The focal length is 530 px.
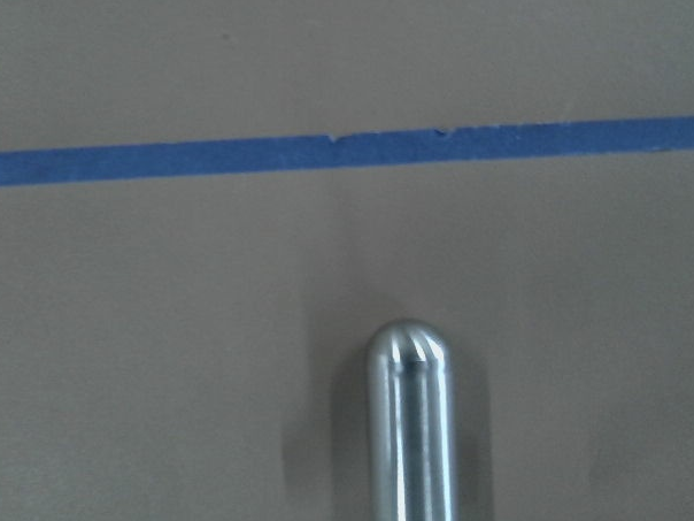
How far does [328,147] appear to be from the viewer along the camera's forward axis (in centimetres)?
15.7

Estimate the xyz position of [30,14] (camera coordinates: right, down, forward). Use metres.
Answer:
(-0.090, -0.070, 0.152)

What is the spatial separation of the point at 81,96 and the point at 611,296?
16.9 cm

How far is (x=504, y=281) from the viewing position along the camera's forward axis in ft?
0.53

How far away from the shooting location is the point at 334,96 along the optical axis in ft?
0.51

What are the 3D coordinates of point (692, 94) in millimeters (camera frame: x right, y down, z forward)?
(104, -50, 158)

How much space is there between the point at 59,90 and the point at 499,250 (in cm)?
13.7

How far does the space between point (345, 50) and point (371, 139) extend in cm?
2.7

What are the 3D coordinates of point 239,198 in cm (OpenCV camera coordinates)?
(-3.2, -1.8, 15.8)

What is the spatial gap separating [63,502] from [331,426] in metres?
0.09

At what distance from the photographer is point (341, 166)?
0.16m

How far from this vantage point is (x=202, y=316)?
0.528 ft

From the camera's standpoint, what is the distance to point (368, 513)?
6.57 inches

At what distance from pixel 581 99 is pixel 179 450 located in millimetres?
161

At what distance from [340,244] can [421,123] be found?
4.3cm

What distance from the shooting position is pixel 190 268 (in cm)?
16.0

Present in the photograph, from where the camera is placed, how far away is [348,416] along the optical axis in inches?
6.47

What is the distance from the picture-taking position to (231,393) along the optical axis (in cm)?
16.3
